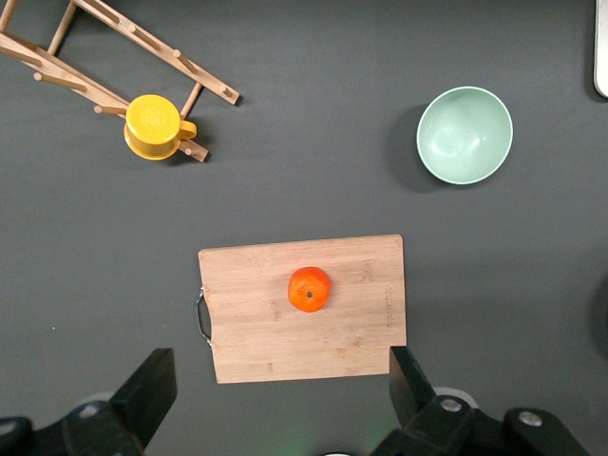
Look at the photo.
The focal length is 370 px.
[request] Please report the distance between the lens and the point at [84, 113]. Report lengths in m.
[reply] 0.578
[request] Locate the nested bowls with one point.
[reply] Can't see any nested bowls
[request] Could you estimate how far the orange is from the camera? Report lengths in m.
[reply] 0.548
